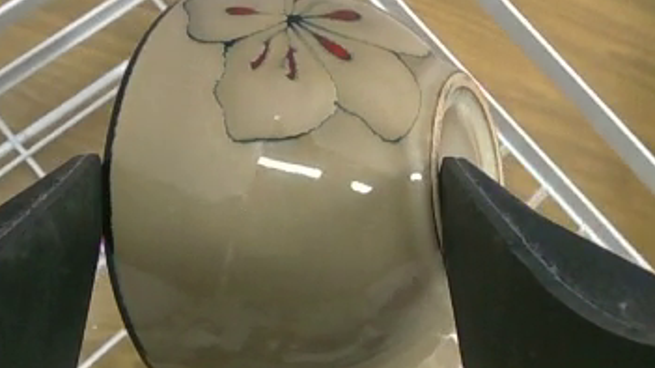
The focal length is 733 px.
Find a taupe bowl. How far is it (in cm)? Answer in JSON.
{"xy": [263, 206], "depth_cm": 13.9}
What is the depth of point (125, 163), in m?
0.145
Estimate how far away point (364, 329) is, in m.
0.142
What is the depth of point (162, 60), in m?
0.156
